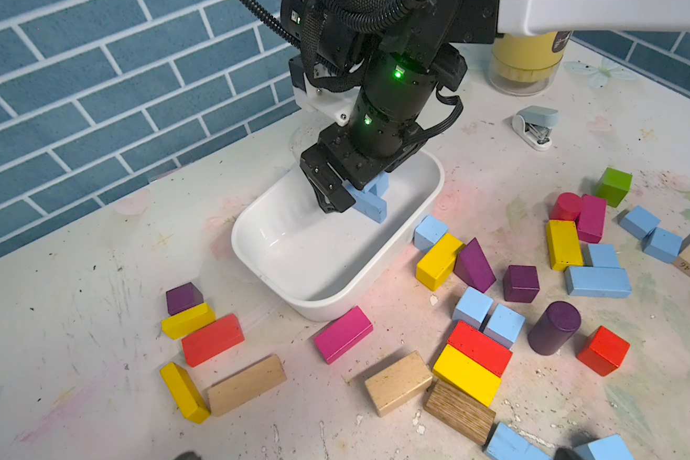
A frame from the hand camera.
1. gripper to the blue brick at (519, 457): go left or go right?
Right, judging by the image.
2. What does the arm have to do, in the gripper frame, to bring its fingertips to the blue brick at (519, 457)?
Shift 12.5 cm right, 19.5 cm down and 13.5 cm forward.
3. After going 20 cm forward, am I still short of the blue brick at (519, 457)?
No.
